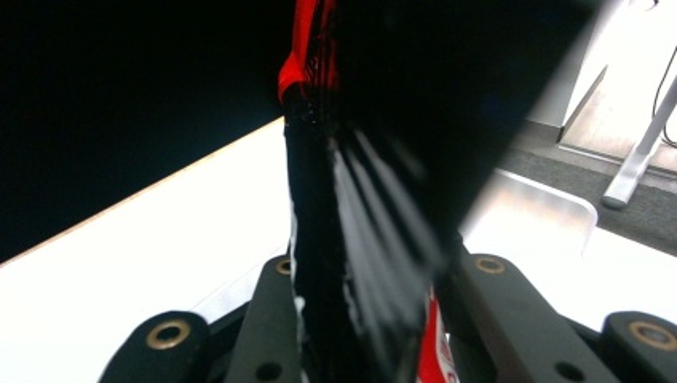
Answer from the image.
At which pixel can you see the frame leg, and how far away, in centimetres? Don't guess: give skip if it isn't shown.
<637, 160>, 123.1 cm

